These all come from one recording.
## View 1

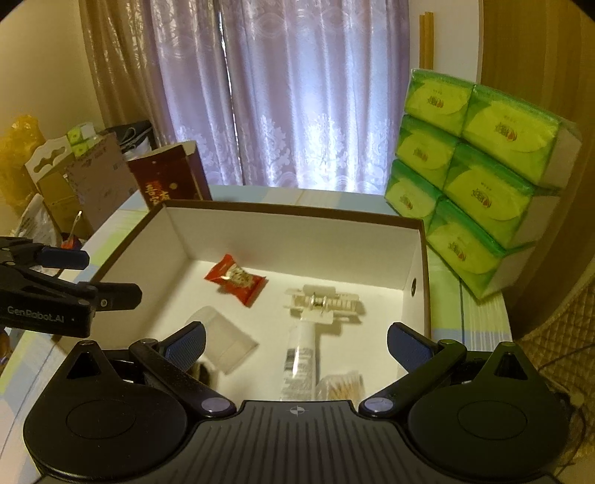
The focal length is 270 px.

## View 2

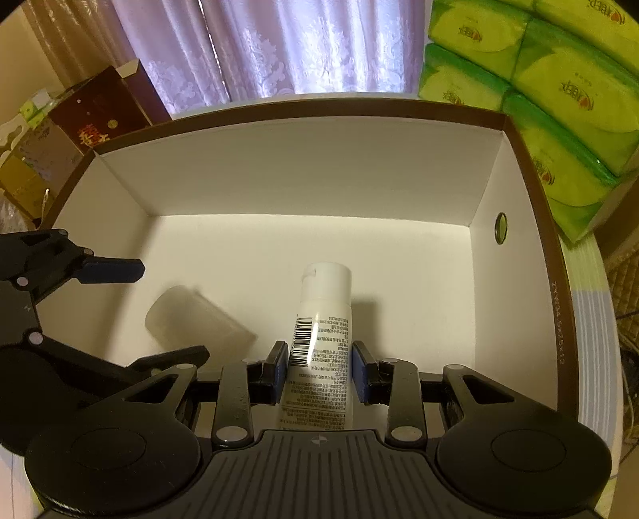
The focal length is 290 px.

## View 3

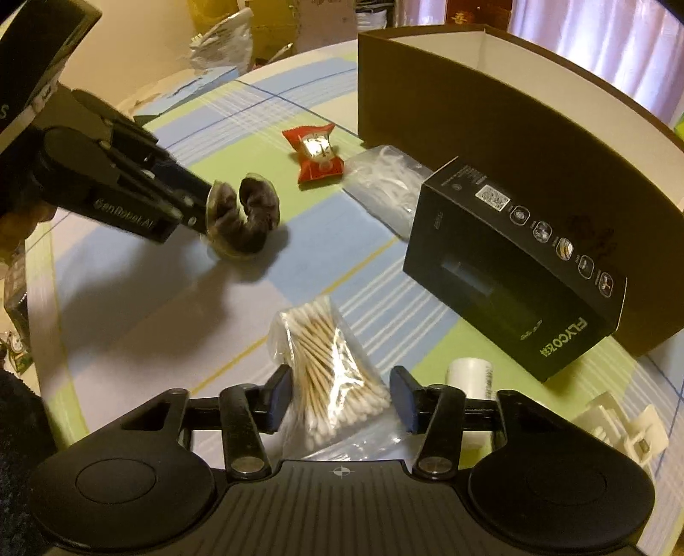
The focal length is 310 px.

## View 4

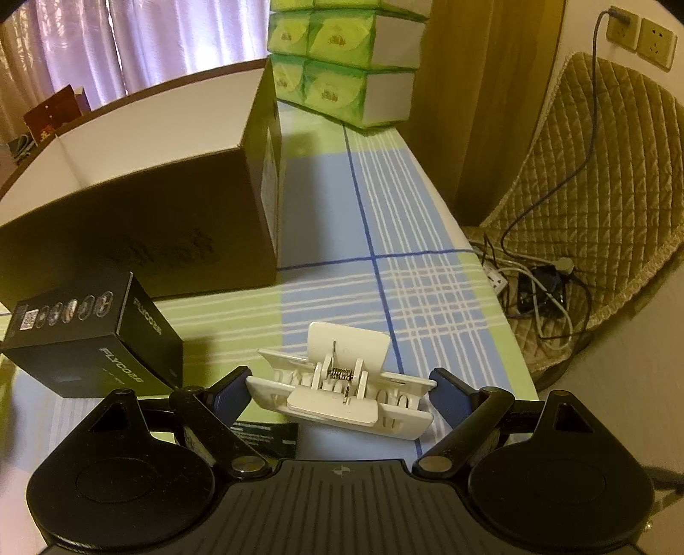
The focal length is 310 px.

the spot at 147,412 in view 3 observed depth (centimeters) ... 7
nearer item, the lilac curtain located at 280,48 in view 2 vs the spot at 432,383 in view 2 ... spot at 432,383 in view 2
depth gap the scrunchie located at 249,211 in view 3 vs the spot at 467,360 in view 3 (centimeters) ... 5
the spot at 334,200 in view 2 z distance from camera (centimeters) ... 24
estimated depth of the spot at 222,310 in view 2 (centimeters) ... 23
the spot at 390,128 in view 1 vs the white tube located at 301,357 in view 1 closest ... white tube located at 301,357 in view 1
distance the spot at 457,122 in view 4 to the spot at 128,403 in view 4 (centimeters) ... 76
